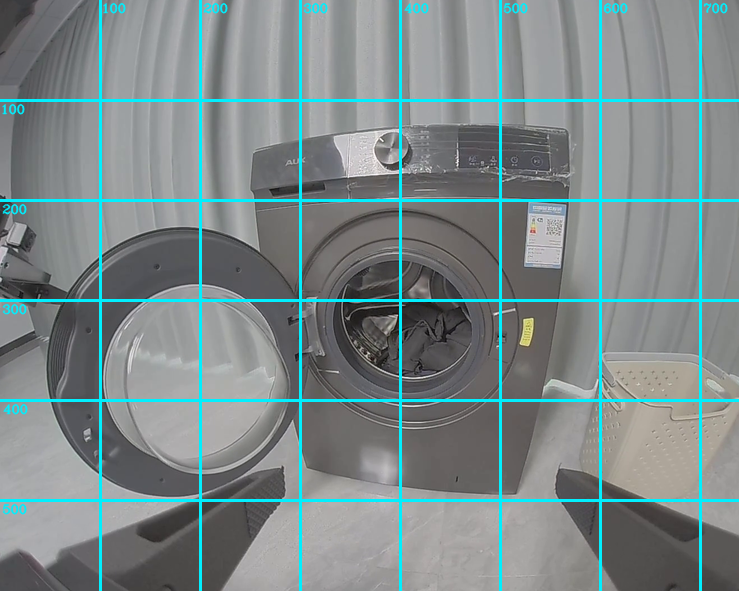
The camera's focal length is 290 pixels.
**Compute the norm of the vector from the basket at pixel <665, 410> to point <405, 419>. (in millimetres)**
567

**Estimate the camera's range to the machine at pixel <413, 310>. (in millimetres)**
779

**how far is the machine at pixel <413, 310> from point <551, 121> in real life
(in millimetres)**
796

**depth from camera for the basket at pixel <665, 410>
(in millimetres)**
374

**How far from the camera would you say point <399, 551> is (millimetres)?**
501

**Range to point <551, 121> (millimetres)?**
787

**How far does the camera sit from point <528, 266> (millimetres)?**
450

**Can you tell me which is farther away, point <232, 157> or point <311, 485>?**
point <232, 157>

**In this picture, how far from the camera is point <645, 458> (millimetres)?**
410

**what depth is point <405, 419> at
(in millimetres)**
607

